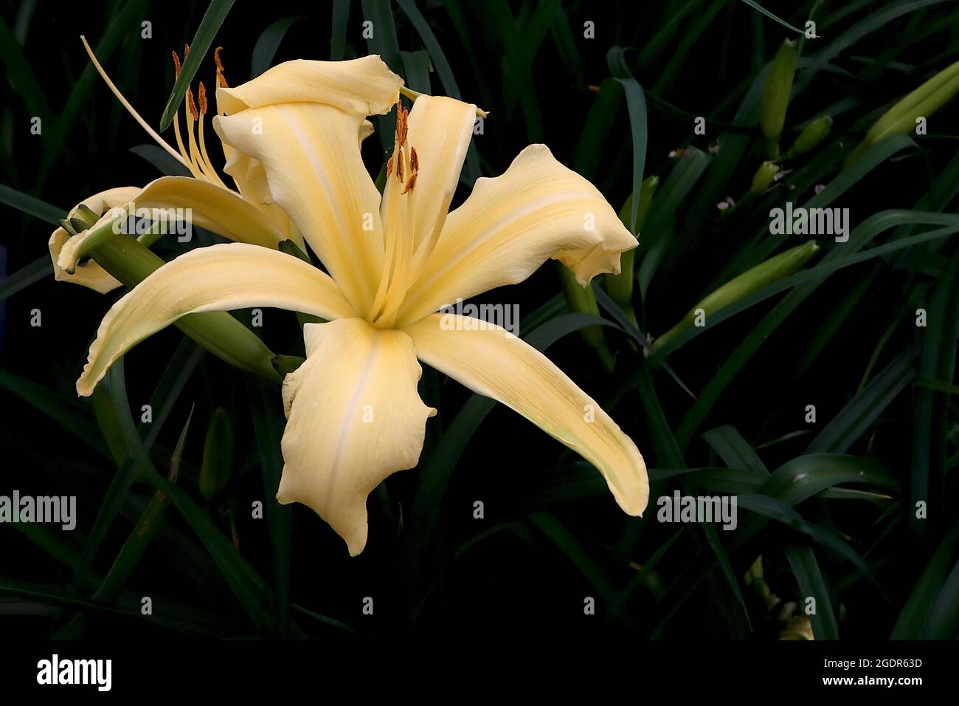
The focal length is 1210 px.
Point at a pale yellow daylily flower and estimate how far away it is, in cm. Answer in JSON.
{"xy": [387, 289], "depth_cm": 33.8}
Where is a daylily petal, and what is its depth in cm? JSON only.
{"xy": [209, 293], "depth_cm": 30.9}
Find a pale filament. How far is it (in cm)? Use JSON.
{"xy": [397, 227], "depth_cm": 33.5}
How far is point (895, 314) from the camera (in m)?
0.449
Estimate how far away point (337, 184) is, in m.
0.345
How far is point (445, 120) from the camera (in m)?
0.359
